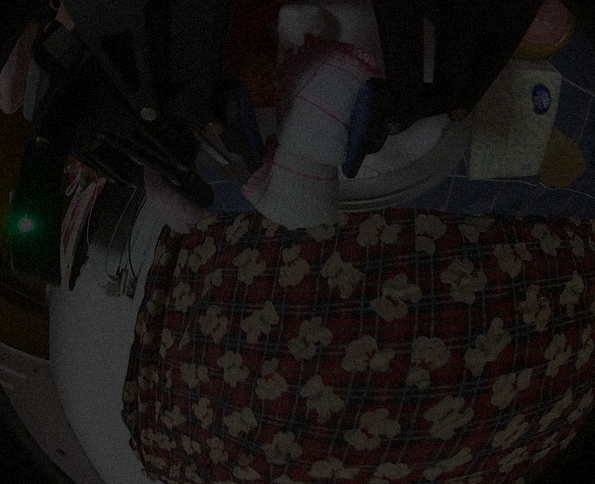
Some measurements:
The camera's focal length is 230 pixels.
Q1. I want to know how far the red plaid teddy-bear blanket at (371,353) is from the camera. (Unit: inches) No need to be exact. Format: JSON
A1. {"value_in": 11}

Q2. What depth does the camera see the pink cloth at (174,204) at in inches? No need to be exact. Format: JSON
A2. {"value_in": 6}

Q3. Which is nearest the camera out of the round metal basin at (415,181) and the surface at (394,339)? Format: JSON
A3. {"value": "round metal basin at (415,181)"}

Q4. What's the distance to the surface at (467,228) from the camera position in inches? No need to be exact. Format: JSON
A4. {"value_in": 12}

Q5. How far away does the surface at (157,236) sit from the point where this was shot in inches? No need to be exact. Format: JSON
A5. {"value_in": 25}

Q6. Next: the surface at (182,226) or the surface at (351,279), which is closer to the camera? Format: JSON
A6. {"value": "surface at (182,226)"}

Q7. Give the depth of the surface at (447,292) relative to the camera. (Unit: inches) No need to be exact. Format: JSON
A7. {"value_in": 11}

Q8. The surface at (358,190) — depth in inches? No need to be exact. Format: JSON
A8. {"value_in": 11}

